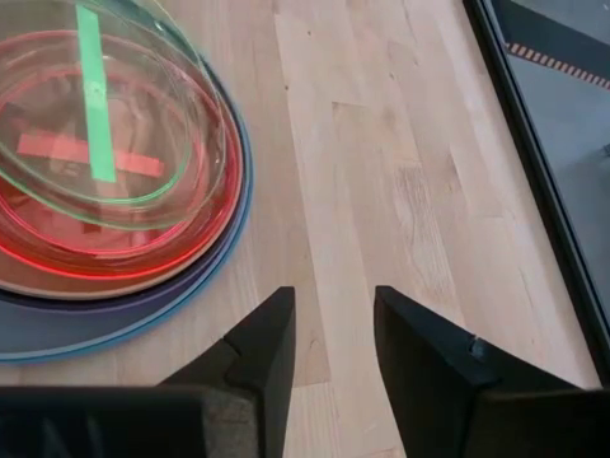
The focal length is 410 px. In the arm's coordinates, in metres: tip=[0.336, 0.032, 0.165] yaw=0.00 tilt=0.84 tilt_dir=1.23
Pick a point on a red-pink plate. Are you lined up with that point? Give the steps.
Red-pink plate: at (145, 263)
Going straight down, the gripper lands at: (209, 369)
Offset right in the picture ≈ -0.048 m
Offset up in the picture ≈ 0.050 m
Picture right, in the arm's axes = (cos(yaw), sin(yaw)) = (cos(0.00), sin(0.00)) = (1.000, 0.000)
Picture up, in the arm's axes = (-sin(yaw), cos(yaw)) = (0.000, 1.000)
Move = offset right · picture right + offset up · picture up = -0.048 · (1.000, 0.000) + 0.050 · (0.000, 1.000) = (-0.048, 0.050) m
Goal = tip + move = (0.336, 0.032) + (-0.048, 0.050) = (0.288, 0.082) m
Length of the move = √((-0.048)² + 0.050²) = 0.069 m
Lined up (within 0.02 m)? 0.069 ≥ 0.02, so no
